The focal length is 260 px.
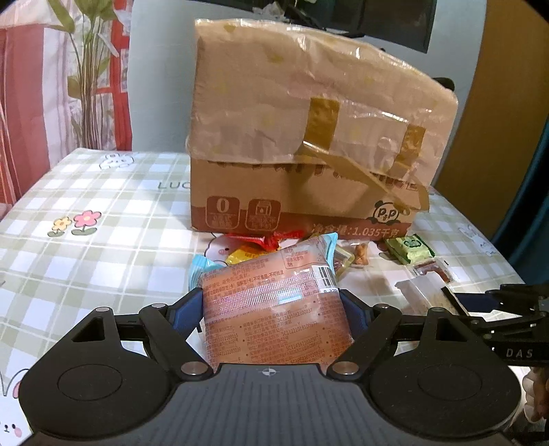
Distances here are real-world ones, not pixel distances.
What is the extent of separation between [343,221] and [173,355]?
10.61 inches

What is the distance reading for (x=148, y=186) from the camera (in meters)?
0.357

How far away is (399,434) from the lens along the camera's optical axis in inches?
1.34

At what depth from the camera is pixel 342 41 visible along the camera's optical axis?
0.172 m

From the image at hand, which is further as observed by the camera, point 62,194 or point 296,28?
point 62,194

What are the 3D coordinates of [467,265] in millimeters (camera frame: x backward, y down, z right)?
(-323, 55, 319)

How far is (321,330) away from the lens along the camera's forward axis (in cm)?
11.8

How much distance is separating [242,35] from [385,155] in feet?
0.609

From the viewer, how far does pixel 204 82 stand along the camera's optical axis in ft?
0.619

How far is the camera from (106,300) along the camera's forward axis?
19.7 centimetres

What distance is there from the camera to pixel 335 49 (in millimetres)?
175

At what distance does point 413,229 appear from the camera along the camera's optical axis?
0.377 m

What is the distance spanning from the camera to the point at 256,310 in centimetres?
12.8

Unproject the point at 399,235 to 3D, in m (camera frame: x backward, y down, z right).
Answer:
(-0.329, 0.006, 0.183)

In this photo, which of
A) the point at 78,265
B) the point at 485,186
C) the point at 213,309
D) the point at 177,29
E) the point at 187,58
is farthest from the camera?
the point at 187,58

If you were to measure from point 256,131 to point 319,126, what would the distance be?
0.193 ft

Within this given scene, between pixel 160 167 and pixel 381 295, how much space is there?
0.395m

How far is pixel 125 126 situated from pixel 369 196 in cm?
75.3

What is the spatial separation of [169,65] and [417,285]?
1249 mm

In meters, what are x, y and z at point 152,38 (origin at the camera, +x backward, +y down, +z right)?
(-0.784, -0.830, -0.507)

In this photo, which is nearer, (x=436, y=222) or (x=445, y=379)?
(x=445, y=379)

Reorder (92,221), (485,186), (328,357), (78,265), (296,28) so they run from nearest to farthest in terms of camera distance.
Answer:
(328,357) → (296,28) → (78,265) → (92,221) → (485,186)

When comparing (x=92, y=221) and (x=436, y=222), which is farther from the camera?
(x=436, y=222)
